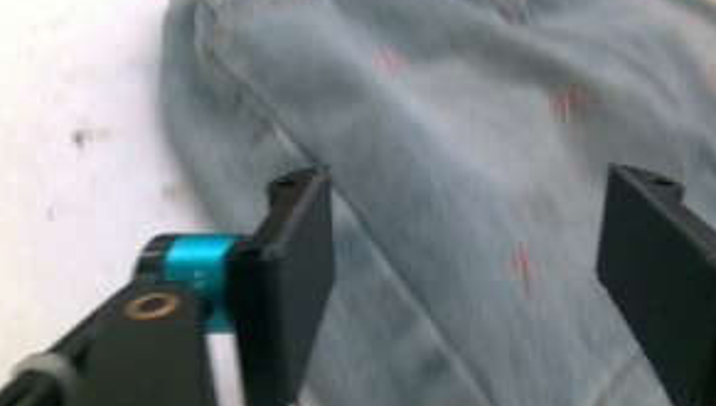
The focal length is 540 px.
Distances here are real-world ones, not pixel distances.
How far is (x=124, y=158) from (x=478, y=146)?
0.139m

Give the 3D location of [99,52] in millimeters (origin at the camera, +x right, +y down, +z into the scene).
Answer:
(-124, -73, 275)

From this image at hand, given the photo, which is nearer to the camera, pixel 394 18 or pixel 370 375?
pixel 370 375

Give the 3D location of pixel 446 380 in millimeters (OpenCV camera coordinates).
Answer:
(25, 49, 146)

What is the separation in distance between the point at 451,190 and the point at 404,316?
47mm

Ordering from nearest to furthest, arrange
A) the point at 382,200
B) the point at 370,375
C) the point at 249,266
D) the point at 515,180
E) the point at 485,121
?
the point at 249,266
the point at 370,375
the point at 382,200
the point at 515,180
the point at 485,121

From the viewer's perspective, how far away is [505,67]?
246mm

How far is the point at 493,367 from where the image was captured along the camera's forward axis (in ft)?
0.484

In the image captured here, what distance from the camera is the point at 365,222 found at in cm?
17.6

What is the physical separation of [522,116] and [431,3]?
0.253 ft

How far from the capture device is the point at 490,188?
192 millimetres

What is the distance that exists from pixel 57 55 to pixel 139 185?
0.348 feet

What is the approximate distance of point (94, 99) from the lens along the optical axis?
0.809ft

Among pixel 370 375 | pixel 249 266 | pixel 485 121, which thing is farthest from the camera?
pixel 485 121

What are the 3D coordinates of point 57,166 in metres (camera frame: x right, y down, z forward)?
(-0.111, -0.014, 0.214)

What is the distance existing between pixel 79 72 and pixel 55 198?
3.38 inches

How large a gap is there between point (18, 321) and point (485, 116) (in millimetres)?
179

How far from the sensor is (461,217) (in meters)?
0.173

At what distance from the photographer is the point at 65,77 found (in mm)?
257

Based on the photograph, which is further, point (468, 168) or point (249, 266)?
point (468, 168)

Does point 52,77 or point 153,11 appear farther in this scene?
point 153,11

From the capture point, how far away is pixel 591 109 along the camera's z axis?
0.231 metres

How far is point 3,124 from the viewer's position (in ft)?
0.753
